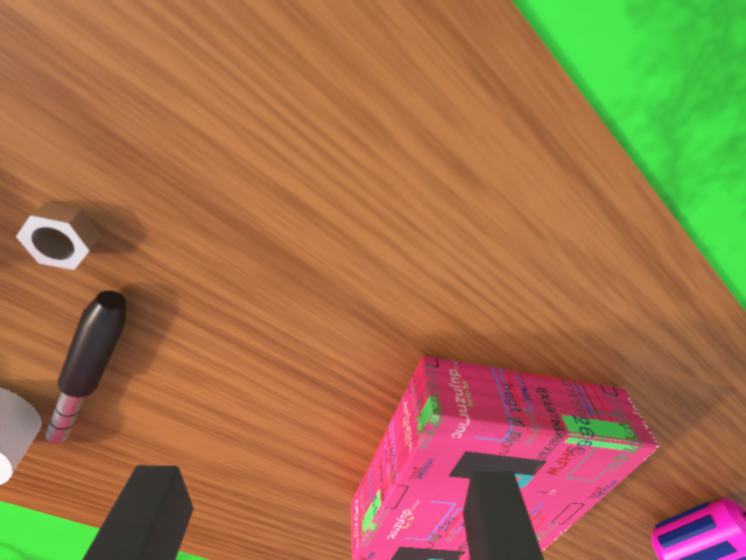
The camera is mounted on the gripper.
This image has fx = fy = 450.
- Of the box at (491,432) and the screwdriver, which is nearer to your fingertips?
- The box, it's closer.
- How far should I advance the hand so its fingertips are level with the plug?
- The plug: 3 cm.
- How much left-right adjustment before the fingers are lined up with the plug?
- Probably 7 cm to the left.
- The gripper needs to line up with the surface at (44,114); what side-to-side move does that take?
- Roughly 6 cm to the left.
